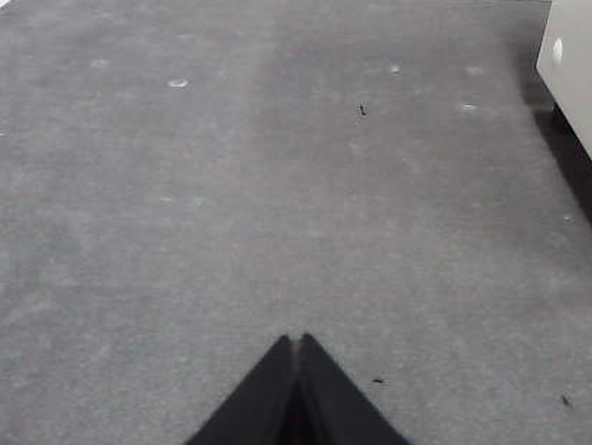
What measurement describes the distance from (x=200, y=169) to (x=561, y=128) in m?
0.247

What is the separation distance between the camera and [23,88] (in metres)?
0.488

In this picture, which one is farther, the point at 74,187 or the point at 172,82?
the point at 172,82

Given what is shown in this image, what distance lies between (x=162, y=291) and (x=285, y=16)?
403 millimetres

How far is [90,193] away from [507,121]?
28.6cm

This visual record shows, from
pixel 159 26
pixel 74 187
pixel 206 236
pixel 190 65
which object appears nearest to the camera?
pixel 206 236

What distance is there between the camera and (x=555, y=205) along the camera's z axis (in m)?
0.377

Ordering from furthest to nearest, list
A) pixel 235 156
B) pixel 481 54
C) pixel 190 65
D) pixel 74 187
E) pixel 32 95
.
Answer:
pixel 481 54 > pixel 190 65 > pixel 32 95 > pixel 235 156 > pixel 74 187

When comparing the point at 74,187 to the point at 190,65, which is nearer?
the point at 74,187

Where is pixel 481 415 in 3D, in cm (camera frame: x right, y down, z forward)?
(7.2, 7.5, 25.7)

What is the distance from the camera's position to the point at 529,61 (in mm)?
552

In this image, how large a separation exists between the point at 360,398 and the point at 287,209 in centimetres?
27.7

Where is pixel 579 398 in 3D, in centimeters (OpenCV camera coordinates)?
(11.3, 7.0, 26.6)

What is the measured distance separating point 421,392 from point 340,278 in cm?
7.4

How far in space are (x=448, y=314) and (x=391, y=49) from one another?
329 millimetres

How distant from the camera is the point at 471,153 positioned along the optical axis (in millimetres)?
423

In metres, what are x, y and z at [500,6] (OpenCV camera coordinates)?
(0.212, -0.224, 0.672)

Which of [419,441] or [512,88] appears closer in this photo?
[419,441]

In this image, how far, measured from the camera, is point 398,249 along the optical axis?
1.117 feet

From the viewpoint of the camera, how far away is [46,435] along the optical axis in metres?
0.247

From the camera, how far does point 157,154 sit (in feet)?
1.358

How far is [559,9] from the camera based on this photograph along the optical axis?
0.416m

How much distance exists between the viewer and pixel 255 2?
26.38 inches
